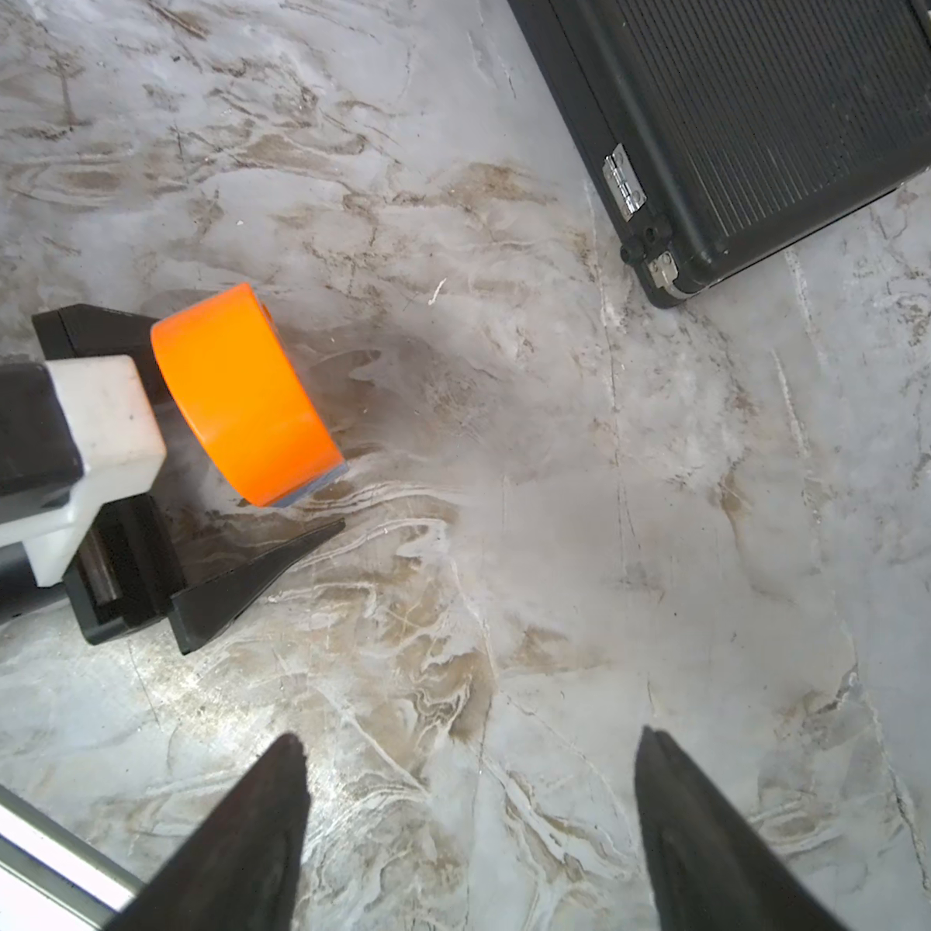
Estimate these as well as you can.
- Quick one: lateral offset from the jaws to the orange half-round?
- The off-center distance of the orange half-round from the gripper centerline is 6.9 cm left.
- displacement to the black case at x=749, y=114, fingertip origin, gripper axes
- I can touch the black case with my fingertips by moving 14.2 cm right, 11.8 cm up and 26.4 cm forward.
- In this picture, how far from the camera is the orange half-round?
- From where the picture was taken, the orange half-round is about 15.4 cm away.
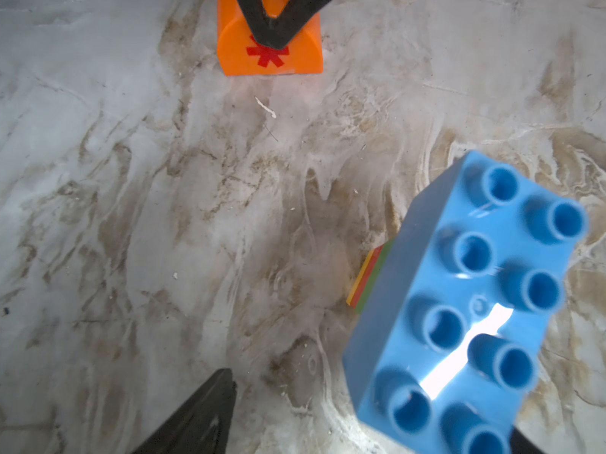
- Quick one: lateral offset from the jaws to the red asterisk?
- The off-center distance of the red asterisk from the gripper centerline is 4.0 cm left.
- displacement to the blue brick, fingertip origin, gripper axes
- I can touch the blue brick with my fingertips by moving 2.2 cm right, 4.1 cm up and 2.4 cm back.
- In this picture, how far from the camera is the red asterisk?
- From where the picture was taken, the red asterisk is about 15.1 cm away.
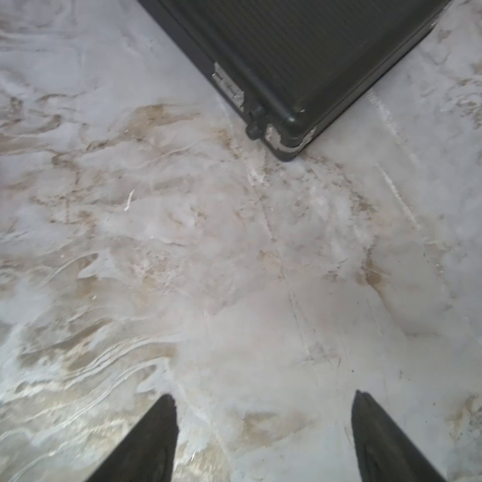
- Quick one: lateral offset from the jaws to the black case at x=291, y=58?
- The off-center distance of the black case at x=291, y=58 from the gripper centerline is 1.5 cm right.
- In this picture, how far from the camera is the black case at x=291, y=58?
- From where the picture was taken, the black case at x=291, y=58 is about 19.8 cm away.
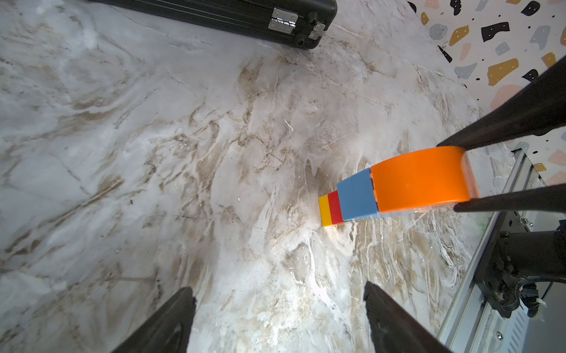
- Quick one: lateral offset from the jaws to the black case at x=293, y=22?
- The off-center distance of the black case from the gripper centerline is 1.8 cm right.
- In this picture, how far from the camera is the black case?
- From where the picture was taken, the black case is about 24.7 cm away.
